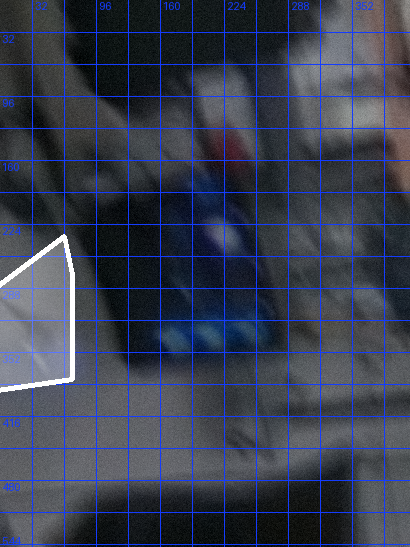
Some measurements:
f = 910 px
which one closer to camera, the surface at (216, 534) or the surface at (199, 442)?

the surface at (216, 534)

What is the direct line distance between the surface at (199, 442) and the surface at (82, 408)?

~0.78 meters

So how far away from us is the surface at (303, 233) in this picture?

~3.09 meters

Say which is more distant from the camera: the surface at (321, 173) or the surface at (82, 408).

the surface at (321, 173)

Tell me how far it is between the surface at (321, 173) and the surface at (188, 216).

~0.52 meters

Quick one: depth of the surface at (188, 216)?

~2.55 meters

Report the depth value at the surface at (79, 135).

~2.43 meters

